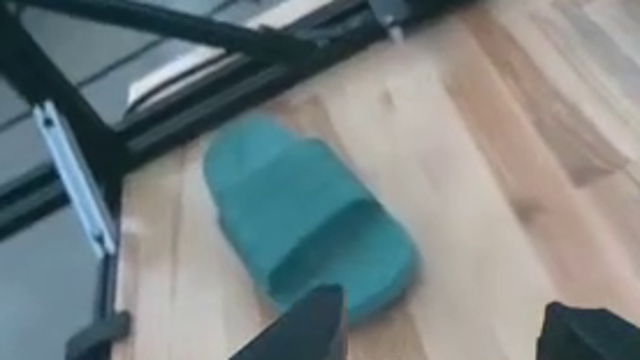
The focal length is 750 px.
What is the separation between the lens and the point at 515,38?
24.80 inches

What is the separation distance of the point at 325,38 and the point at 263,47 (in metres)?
0.061

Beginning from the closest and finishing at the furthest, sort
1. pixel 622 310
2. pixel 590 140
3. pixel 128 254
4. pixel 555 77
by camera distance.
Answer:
pixel 622 310, pixel 590 140, pixel 555 77, pixel 128 254

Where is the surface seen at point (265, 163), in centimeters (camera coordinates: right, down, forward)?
(-3.9, -1.2, 56.0)

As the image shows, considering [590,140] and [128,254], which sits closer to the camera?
[590,140]

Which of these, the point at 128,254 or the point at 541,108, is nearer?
the point at 541,108

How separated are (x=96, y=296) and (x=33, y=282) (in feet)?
6.010

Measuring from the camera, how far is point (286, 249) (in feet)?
1.661

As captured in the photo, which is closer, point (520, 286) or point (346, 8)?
point (520, 286)

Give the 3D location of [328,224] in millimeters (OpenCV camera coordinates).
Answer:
(7, 29, 508)

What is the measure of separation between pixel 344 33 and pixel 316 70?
45mm

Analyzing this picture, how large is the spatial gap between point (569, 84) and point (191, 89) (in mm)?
398

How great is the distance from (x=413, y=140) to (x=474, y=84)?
6.9 cm

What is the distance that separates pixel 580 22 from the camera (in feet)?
1.982

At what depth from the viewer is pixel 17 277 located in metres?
2.409

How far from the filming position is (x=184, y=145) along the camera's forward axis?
0.760m

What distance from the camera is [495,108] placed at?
581 millimetres

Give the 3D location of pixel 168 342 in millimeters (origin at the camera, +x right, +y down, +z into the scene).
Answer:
(-112, 121, 571)

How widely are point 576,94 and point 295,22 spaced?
1.155 feet

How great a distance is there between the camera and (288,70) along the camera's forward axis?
0.738 m

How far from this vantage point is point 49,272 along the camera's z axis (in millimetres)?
2335

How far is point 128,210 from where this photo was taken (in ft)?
2.384

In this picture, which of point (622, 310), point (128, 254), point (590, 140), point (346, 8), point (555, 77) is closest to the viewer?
point (622, 310)
